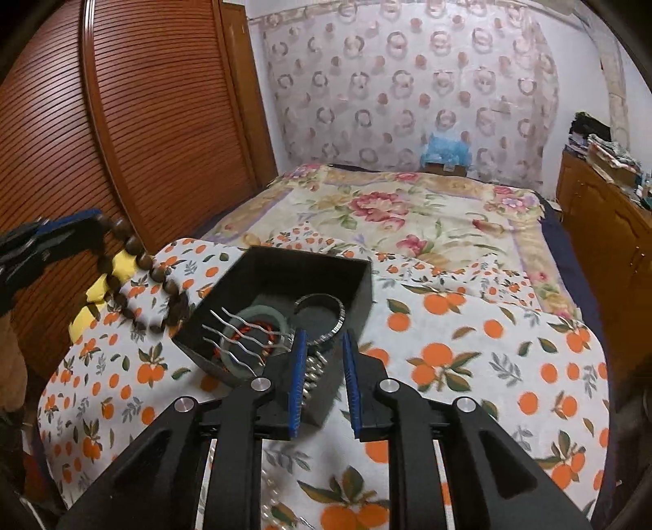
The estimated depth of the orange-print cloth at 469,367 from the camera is 175 millimeters.
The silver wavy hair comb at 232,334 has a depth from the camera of 227 millimeters.
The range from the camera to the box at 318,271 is 232 millimeters.
